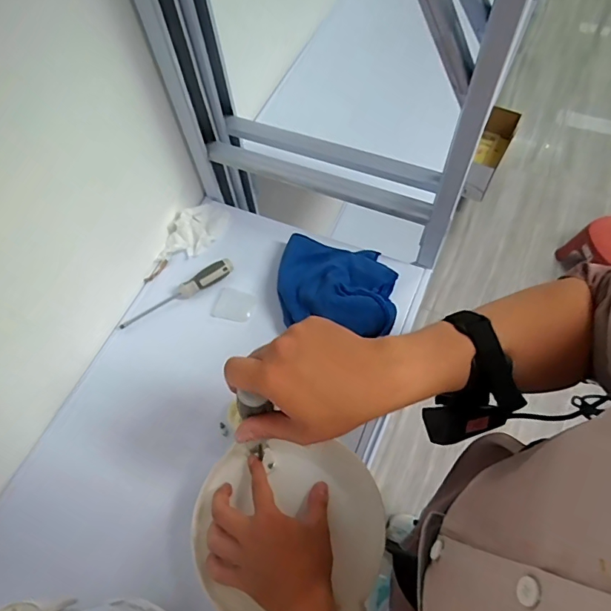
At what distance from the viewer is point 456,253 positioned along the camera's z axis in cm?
176.6

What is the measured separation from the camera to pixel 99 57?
54.7 cm

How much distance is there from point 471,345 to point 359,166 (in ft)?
1.322

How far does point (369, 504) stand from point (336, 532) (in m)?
0.049

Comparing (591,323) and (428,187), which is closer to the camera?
(591,323)

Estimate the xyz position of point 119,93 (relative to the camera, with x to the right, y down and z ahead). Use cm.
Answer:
(-24.4, -27.7, 58.6)

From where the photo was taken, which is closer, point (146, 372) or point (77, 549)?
point (77, 549)

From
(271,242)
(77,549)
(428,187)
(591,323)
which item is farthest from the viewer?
(271,242)

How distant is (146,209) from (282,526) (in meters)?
0.511

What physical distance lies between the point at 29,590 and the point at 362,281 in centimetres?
55.4

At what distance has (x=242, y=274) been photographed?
0.695 meters

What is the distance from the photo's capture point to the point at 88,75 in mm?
557

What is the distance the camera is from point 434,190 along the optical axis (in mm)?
648

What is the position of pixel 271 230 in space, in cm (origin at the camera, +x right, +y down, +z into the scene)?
(-5.6, -12.5, 74.6)

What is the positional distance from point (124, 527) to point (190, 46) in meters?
0.616

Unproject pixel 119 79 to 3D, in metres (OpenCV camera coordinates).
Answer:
(-0.238, -0.289, 0.574)

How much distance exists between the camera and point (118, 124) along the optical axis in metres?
0.612

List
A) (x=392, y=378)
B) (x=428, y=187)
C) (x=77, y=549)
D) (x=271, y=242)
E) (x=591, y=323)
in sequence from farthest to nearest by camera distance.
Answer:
(x=271, y=242) > (x=428, y=187) > (x=77, y=549) > (x=591, y=323) > (x=392, y=378)

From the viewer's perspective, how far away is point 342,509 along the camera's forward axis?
0.508m

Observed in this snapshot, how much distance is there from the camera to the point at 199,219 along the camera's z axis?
2.491 ft

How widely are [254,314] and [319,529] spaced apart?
0.315 metres

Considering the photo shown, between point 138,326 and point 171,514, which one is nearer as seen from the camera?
point 171,514

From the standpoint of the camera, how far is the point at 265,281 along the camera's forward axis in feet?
2.285
